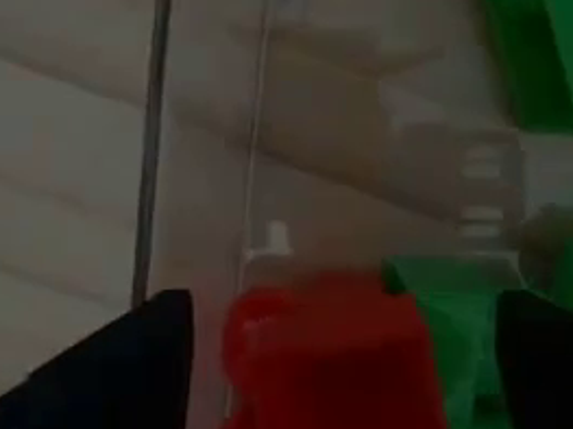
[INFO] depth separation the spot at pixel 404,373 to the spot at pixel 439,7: 5.9 centimeters
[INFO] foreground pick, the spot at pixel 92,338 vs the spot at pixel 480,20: the spot at pixel 92,338
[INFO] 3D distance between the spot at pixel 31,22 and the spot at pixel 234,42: 5.4 centimeters
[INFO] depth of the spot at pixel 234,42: 18.5 centimeters
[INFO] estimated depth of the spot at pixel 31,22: 18.7 centimeters
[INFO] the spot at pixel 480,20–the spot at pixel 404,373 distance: 10.2 centimeters
